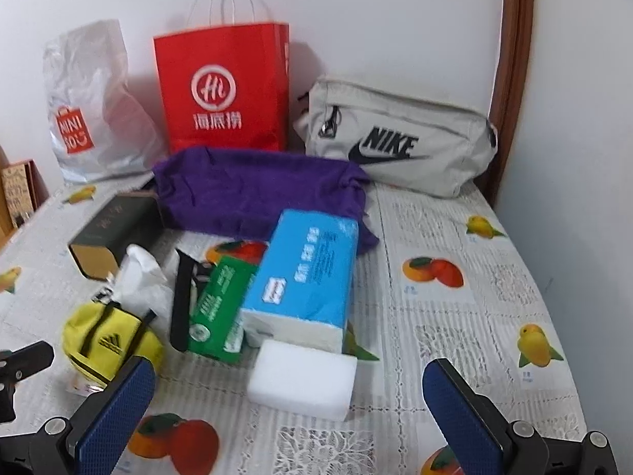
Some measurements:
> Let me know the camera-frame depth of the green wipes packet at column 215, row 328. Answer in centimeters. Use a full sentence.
The estimated depth of the green wipes packet at column 215, row 328 from the camera is 27.4 cm.
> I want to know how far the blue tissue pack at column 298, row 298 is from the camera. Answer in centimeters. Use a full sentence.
The blue tissue pack at column 298, row 298 lies at roughly 26.2 cm from the camera.
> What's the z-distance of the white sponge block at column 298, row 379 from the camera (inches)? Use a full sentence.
From the viewpoint of this photo, the white sponge block at column 298, row 379 is 9.2 in away.
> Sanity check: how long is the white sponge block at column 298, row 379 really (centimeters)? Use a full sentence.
Measured end to end, the white sponge block at column 298, row 379 is approximately 7.9 cm.
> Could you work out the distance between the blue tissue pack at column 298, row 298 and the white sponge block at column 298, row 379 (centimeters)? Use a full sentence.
The 3D distance between the blue tissue pack at column 298, row 298 and the white sponge block at column 298, row 379 comes to 6.7 cm.
